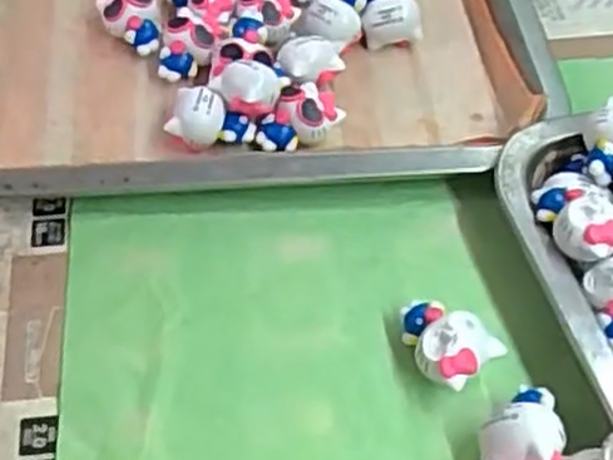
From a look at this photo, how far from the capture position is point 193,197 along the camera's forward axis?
0.343 meters

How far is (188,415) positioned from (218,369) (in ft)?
0.064

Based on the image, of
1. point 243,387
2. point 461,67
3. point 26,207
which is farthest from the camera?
point 461,67

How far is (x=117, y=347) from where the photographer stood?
30.8 cm

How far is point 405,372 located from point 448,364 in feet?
0.075

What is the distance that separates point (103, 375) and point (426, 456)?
110 mm

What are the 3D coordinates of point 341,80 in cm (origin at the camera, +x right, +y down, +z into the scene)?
(1.5, -6.5, 38.4)

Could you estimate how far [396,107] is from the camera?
15.14 inches

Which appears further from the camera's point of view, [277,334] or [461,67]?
[461,67]

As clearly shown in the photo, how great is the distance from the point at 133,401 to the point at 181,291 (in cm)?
4.5

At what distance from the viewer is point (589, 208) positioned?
315 millimetres

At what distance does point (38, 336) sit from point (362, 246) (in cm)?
12.5

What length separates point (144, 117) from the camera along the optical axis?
367 millimetres

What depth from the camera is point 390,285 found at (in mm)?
336

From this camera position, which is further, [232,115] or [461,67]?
[461,67]

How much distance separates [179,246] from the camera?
335 mm

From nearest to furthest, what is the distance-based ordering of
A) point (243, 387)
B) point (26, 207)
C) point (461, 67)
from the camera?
1. point (243, 387)
2. point (26, 207)
3. point (461, 67)

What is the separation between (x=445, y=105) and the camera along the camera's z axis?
387mm

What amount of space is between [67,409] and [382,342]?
11.1 cm

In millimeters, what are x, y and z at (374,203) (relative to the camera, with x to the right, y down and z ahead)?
(26, -11, 357)

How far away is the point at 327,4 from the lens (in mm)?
390

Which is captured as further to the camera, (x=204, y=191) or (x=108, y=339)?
(x=204, y=191)

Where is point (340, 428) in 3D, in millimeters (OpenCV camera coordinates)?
(10, 65, 301)
